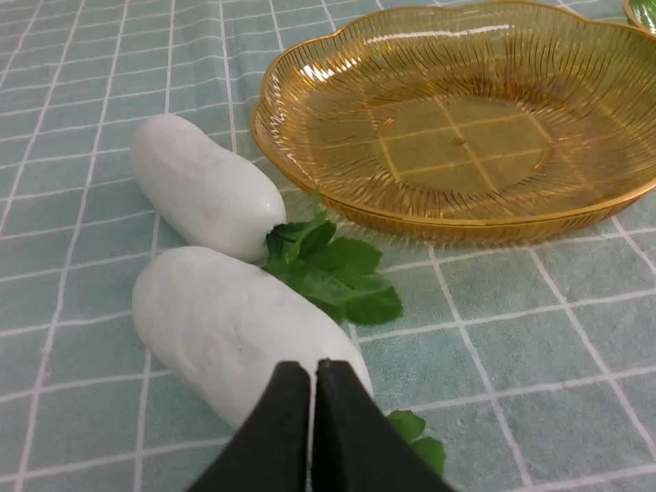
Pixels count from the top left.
depth reading for the spot at pixel (128, 165) (inches)	15.9
depth reading for the spot at pixel (490, 463) (inches)	9.1
depth reading for the spot at pixel (525, 380) (inches)	10.1
depth reading for the spot at pixel (200, 44) (inches)	21.1
